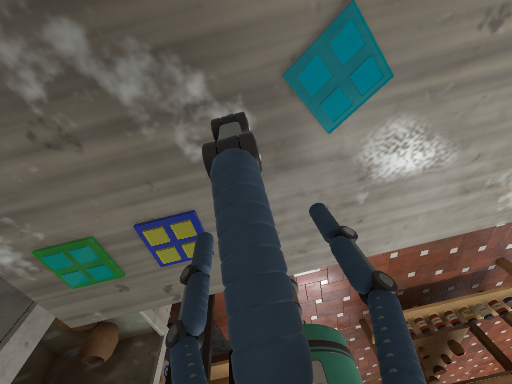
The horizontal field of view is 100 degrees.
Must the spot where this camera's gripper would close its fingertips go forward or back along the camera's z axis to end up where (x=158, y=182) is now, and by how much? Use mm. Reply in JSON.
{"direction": "forward", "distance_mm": 43}

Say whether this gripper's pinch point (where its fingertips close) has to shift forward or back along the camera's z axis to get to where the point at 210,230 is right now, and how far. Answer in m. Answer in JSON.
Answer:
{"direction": "forward", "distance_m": 0.083}

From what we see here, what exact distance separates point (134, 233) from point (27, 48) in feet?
0.589

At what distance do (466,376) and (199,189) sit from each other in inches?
222.30

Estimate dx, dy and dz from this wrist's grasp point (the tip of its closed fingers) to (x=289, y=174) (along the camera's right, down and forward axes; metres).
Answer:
(0.038, -0.026, 0.055)

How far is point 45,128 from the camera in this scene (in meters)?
0.182

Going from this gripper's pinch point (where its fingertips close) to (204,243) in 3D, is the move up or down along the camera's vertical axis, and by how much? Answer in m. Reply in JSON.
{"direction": "down", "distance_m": 0.036}

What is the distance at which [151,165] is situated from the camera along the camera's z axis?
20.9 cm

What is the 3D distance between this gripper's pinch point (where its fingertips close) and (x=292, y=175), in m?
0.074

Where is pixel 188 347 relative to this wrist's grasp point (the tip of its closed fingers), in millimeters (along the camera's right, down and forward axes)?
(-35, 78, -59)

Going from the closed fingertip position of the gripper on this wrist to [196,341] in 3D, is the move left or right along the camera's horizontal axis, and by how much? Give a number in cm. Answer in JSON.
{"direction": "left", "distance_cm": 3.3}

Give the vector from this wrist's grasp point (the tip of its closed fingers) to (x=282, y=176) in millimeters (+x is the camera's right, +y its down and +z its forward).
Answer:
(30, -24, 55)

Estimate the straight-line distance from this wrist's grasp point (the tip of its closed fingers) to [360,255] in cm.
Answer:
8.6

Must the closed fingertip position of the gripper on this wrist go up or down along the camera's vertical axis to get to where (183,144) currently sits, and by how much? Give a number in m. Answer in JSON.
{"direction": "up", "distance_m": 0.051}

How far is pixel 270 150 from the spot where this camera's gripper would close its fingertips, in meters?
0.064

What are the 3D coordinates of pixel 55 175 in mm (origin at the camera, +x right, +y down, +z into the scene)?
(-190, -16, 204)

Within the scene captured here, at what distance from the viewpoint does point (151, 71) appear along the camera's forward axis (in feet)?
0.557

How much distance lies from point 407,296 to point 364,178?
242.1cm

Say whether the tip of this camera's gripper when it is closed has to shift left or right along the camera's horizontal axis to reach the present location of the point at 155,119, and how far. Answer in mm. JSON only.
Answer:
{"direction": "left", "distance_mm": 86}

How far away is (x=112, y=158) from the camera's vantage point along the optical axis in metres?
0.202
